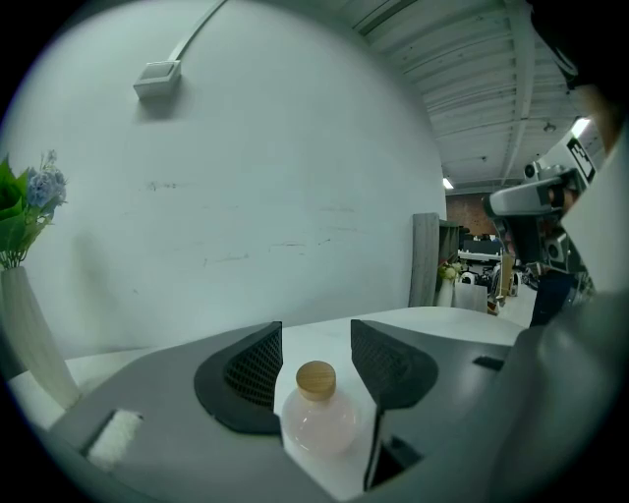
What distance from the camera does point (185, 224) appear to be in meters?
0.22

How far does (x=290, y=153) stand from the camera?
1.034 feet

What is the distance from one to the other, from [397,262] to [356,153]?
0.48 m

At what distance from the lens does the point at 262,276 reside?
305 mm

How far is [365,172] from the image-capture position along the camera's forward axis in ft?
1.51

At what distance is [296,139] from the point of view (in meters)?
0.32

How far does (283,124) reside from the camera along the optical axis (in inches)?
11.64

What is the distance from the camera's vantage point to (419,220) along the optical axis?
25.91 inches

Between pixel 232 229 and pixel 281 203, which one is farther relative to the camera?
pixel 281 203

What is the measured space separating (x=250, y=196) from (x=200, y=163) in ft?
0.40

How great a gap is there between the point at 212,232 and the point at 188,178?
0.378 feet

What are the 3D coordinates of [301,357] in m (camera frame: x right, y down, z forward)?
(-0.025, 0.177, 0.216)

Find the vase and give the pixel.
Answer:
(34,334)

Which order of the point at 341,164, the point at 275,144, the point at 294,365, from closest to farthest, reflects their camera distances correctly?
the point at 294,365
the point at 275,144
the point at 341,164

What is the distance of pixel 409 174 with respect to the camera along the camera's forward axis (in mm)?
666

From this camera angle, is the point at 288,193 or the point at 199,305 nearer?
the point at 199,305

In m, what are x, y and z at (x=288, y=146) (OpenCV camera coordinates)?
(-0.066, -0.251, 0.310)

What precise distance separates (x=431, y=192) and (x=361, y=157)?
33.32 inches

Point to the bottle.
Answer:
(318, 413)
